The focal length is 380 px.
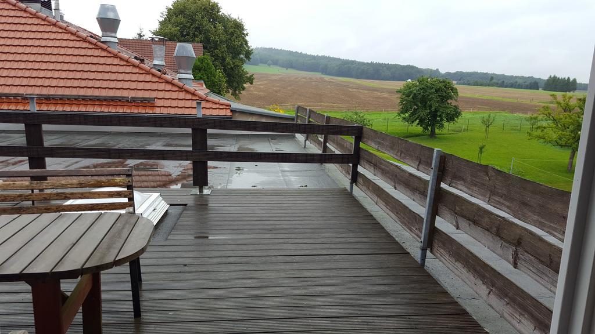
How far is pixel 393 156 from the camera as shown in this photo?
14.0ft

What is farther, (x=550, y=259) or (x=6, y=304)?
(x=6, y=304)

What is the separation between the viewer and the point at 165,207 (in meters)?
4.41

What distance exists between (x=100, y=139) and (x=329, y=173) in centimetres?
889

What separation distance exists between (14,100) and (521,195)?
899cm

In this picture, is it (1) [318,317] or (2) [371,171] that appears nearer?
(1) [318,317]

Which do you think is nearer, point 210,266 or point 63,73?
point 210,266

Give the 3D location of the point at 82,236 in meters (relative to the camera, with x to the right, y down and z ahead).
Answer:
(-1.10, 0.36, 1.94)

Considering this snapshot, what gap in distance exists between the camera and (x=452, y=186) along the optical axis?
3035mm

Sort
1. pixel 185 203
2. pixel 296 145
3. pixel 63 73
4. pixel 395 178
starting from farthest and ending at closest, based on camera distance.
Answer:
pixel 296 145 > pixel 63 73 > pixel 185 203 > pixel 395 178

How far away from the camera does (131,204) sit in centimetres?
287

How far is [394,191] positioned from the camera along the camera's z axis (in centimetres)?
791

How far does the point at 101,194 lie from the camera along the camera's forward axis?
2.80m

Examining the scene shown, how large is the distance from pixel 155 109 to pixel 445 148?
159ft

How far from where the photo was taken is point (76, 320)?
2375 mm

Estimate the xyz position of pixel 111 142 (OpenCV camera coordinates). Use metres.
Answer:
(-5.94, -0.77, 12.18)

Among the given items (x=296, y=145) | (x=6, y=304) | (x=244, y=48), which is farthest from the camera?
(x=244, y=48)

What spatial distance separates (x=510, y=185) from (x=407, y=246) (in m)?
1.76

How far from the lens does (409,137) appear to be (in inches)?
2243

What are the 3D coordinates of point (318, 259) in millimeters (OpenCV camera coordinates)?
(182, 816, 3352)

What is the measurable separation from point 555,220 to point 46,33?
34.7 ft

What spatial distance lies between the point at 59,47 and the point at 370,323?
30.8 feet

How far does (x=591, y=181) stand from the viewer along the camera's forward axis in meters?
0.87
